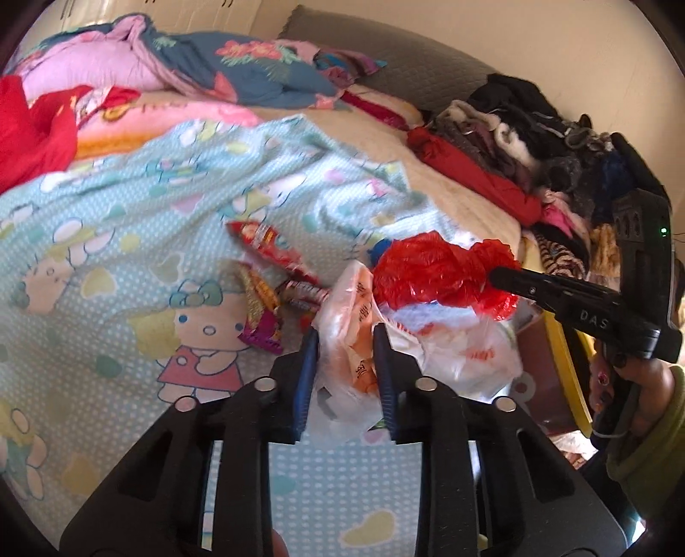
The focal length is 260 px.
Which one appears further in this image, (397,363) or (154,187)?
(154,187)

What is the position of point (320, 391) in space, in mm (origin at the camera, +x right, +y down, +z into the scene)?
(-10, 52, 108)

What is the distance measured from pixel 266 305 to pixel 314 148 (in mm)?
373

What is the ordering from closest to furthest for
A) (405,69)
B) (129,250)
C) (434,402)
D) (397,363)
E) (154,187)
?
(434,402), (397,363), (129,250), (154,187), (405,69)

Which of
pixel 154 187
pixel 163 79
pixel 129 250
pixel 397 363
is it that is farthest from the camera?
pixel 163 79

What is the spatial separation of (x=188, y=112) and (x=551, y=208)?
1.096 m

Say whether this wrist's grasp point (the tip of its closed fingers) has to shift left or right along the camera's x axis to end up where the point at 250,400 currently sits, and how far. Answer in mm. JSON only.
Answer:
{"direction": "left", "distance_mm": 27}

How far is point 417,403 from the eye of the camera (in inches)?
2.78

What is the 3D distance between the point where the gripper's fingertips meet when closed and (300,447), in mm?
76

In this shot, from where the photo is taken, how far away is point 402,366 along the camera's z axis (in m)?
0.088

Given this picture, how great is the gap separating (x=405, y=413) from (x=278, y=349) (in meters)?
0.120

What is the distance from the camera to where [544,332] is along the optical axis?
10.96 inches

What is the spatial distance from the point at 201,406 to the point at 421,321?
0.536 feet

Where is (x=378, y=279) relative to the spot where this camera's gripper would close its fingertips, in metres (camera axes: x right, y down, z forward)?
(0.027, -0.030, 0.064)

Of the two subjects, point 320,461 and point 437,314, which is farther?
point 437,314

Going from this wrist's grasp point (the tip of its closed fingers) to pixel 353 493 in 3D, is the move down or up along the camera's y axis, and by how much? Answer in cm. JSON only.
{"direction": "down", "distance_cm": 10.2}

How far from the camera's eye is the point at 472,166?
0.720m

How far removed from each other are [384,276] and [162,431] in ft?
0.557

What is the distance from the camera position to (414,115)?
1.155 m

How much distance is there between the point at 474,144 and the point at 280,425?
98.3cm

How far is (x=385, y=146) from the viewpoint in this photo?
718 millimetres

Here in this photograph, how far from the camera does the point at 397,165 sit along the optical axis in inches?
18.17

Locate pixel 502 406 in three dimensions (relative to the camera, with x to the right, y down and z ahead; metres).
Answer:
(0.048, 0.041, 0.061)

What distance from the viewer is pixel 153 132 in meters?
0.261

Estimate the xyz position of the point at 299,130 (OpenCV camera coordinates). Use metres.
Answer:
(-0.079, -0.265, 0.435)

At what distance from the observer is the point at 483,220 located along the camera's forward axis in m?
0.577

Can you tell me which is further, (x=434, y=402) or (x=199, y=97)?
(x=199, y=97)
